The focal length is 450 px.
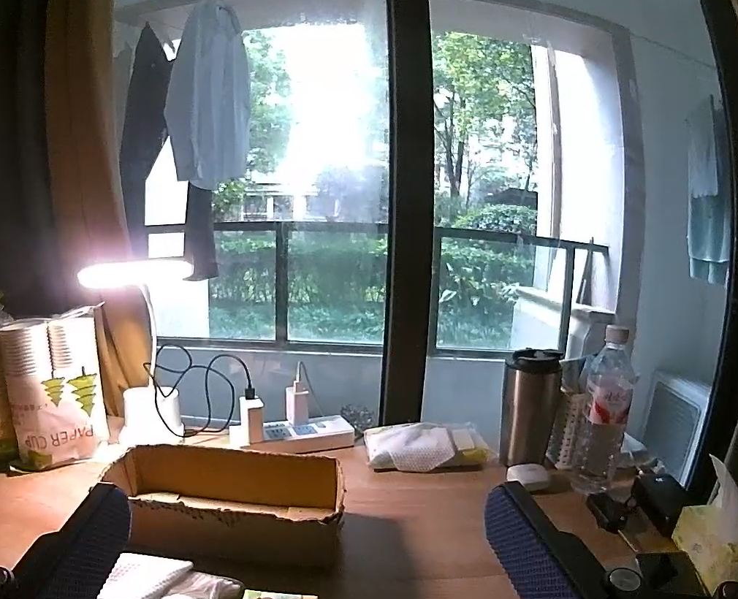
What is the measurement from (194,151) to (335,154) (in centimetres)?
25.2

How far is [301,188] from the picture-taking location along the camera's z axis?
0.797 metres

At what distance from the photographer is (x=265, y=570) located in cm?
37.4

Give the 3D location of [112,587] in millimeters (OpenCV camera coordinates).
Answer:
(-200, 227, 260)

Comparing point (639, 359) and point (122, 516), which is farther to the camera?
point (639, 359)

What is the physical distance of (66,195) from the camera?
0.576 m

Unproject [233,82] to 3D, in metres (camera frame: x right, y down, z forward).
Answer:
(-0.237, -0.413, 0.747)

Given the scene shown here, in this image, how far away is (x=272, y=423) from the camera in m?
0.678

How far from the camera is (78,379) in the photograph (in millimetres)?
519

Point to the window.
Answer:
(314, 185)

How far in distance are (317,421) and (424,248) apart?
34.0 centimetres

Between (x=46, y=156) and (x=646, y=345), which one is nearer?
(x=46, y=156)

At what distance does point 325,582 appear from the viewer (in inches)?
14.40

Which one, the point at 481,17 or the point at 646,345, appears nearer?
the point at 481,17

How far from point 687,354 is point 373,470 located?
209.8 cm

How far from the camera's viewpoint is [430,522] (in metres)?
0.478

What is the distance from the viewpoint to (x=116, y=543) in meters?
0.085

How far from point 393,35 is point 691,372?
2.142 m
